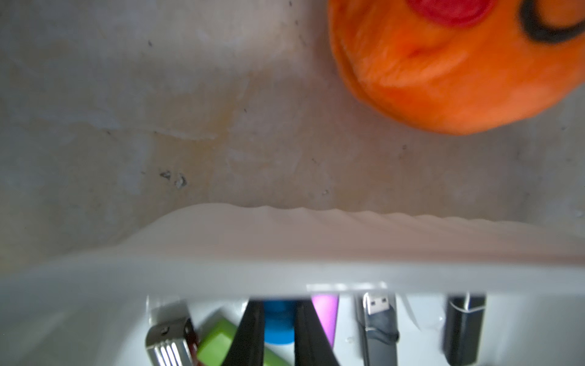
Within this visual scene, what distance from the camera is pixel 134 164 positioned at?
0.09 m

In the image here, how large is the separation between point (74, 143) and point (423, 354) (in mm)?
204

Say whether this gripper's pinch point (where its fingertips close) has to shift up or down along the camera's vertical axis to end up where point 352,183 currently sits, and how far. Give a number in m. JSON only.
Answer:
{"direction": "up", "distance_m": 0.050}

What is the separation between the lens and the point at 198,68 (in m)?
0.08

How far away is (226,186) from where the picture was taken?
0.09 metres

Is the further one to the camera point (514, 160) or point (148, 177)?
point (514, 160)

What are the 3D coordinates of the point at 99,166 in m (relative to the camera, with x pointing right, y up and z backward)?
(-0.076, 0.006, -0.083)

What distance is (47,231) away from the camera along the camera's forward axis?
0.09 metres

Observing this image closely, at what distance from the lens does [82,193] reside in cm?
8.4

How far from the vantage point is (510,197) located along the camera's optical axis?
0.11 meters

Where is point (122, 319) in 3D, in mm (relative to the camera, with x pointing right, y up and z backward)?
(-77, -59, -95)

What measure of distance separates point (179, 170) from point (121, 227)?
35 millimetres

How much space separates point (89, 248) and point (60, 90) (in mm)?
60

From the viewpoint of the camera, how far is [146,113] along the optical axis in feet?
0.27

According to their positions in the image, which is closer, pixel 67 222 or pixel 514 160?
pixel 67 222

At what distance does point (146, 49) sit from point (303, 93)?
0.206 ft

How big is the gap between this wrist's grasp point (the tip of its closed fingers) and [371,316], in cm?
4.7

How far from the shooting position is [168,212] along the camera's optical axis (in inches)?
3.53

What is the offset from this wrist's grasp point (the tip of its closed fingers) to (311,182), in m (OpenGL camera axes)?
(0.011, 0.051, -0.001)

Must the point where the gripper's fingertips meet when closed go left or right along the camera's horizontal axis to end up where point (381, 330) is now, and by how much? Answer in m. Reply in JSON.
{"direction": "right", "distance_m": 0.049}

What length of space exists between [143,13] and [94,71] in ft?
0.09

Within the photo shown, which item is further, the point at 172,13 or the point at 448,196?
the point at 448,196

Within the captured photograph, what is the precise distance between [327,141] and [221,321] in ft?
0.31

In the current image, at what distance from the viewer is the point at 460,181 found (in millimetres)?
107

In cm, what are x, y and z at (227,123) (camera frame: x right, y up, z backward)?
(-2.5, 2.3, -8.7)
